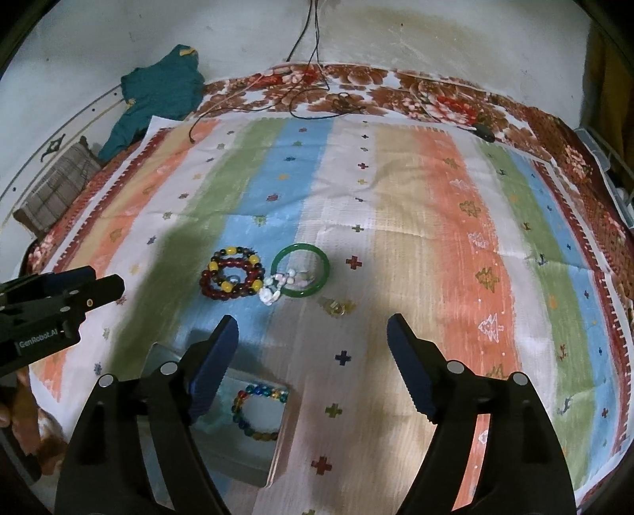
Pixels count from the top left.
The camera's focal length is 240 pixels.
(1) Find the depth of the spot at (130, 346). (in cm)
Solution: 24 centimeters
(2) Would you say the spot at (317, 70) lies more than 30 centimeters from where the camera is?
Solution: yes
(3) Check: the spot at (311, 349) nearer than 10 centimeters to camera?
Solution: no
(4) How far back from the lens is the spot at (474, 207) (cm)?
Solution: 35 centimeters
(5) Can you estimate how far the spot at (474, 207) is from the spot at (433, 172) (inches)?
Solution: 4 inches
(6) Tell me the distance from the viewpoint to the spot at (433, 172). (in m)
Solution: 0.41 meters
